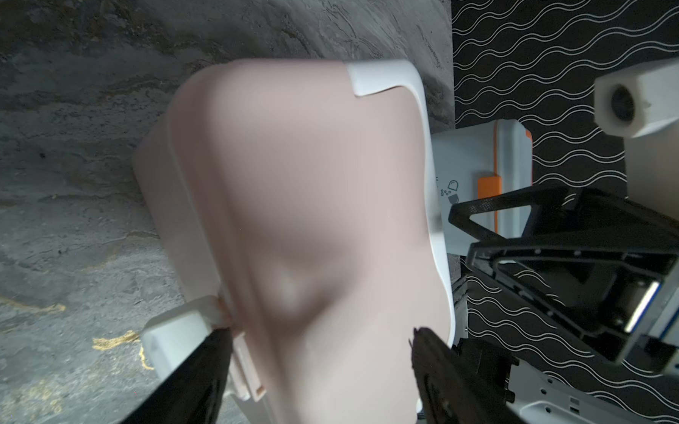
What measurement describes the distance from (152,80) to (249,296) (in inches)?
7.28

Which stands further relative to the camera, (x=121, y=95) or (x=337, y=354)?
(x=121, y=95)

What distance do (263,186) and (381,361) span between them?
11.1cm

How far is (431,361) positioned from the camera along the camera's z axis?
9.3 cm

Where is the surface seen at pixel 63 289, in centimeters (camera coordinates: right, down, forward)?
(-17.4, 4.6, 15.1)

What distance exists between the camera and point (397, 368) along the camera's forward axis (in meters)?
0.154

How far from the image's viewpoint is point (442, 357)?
85 millimetres

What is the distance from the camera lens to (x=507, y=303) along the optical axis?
2.191 ft

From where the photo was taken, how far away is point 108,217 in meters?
0.165

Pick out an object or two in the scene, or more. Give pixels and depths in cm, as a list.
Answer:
- white latch (174, 339): 10.5 cm

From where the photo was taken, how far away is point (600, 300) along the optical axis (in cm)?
15.2

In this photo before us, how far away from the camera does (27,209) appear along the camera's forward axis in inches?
5.43

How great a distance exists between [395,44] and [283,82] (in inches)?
16.56

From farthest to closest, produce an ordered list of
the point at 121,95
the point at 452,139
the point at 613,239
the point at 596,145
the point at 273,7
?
the point at 596,145, the point at 452,139, the point at 273,7, the point at 121,95, the point at 613,239

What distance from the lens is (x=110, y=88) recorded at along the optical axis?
0.532 ft

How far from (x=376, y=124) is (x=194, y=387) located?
12.1 cm

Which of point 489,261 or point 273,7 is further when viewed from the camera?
point 273,7

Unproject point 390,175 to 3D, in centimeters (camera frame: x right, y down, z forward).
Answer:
(2.8, -1.9, 14.1)
